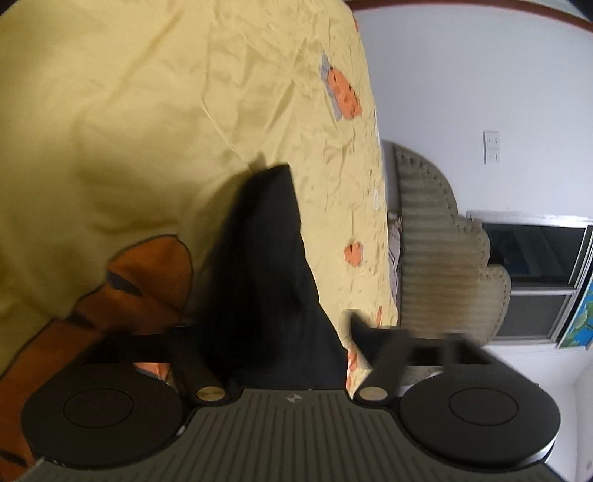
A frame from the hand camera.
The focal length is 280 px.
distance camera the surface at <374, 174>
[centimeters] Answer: Roughly 60.8cm from the viewpoint.
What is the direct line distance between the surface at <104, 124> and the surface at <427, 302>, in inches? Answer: roughly 71.6in
